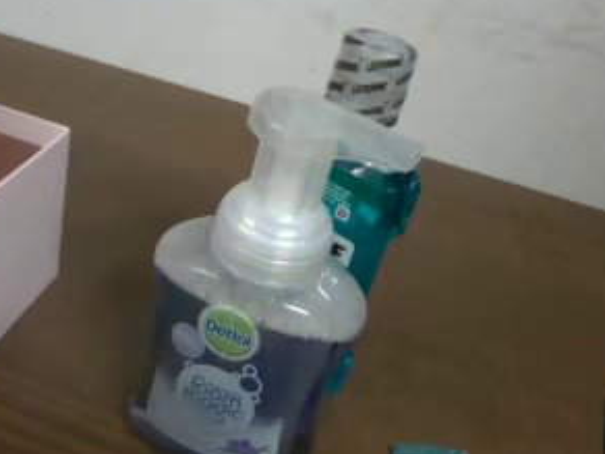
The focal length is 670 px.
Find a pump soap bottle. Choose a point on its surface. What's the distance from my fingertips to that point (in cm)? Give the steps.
Where the fingertips would meet: at (230, 421), depth ≈ 9.5 cm
Pump soap bottle: at (264, 307), depth ≈ 23.6 cm
Ahead = object depth - fingertip depth = 23.6 - 9.5 = 14.1 cm
Right of the fingertips ≈ 1.1 cm
Down from the fingertips ≈ 1.2 cm
Total distance = sqrt(ahead^2 + right^2 + down^2) = sqrt(14.1^2 + 1.1^2 + 1.2^2) = 14.2 cm
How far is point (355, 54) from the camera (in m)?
0.26
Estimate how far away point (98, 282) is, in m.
0.38
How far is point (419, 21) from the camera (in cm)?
58.0
